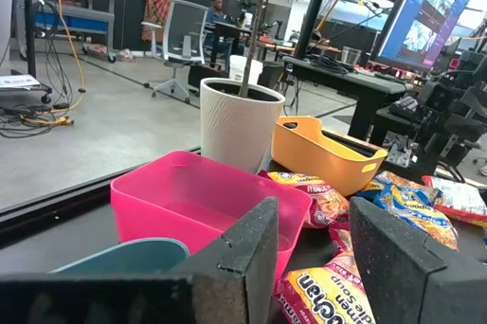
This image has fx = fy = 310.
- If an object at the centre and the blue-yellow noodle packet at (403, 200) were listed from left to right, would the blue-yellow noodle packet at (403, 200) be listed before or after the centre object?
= after
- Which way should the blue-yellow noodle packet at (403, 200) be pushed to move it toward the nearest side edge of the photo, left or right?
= right
